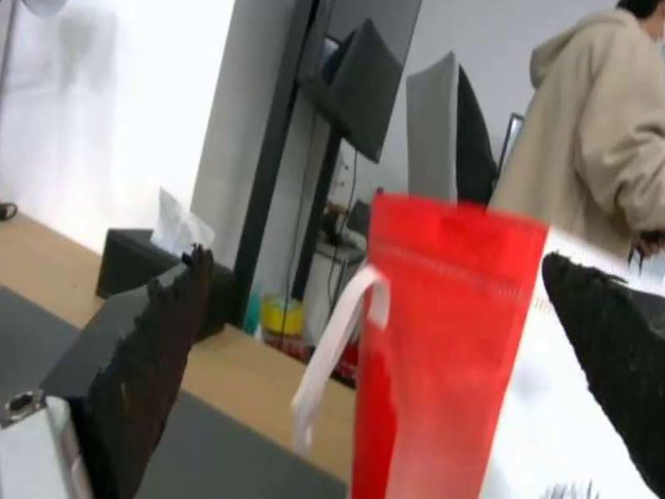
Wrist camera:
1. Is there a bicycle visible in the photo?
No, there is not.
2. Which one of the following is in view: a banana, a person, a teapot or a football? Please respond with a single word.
Person
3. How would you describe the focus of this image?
The image is somewhat blurry, with soft detail throughout.
4. How far does the spot at column 179, row 205 lie from the point of view of this shot? A rough figure will do.
74 centimeters or so.
